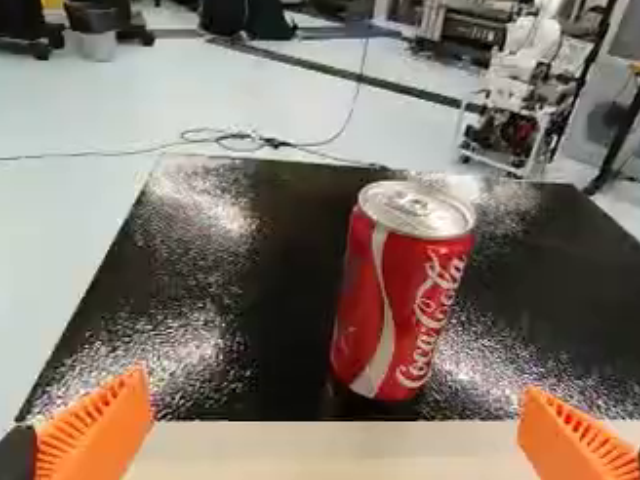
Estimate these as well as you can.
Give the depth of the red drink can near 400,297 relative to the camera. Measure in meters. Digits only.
0.211

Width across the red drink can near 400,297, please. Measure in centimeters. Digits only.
5.0

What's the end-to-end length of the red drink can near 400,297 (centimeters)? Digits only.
11.2

